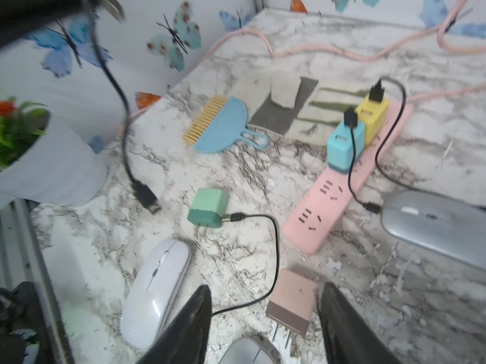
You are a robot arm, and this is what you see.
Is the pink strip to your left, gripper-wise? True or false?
false
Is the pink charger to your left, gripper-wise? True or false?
false
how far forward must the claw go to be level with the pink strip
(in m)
0.127 meters
